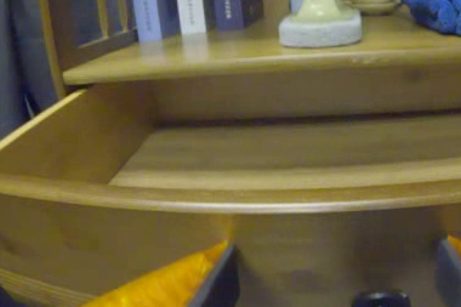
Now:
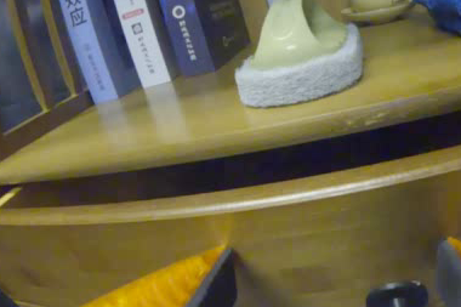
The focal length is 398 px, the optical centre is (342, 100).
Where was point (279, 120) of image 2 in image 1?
[307, 54]
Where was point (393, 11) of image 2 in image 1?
[384, 7]
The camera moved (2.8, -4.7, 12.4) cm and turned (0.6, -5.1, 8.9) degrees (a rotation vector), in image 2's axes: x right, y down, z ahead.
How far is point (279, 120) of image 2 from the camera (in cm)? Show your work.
Same point in image 1: (307, 54)
Lens distortion: too large to triangulate
Depth ≈ 19.0 cm
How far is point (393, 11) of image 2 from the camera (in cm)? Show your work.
Same point in image 1: (384, 7)
Lens distortion: too large to triangulate
Depth ≈ 40.0 cm
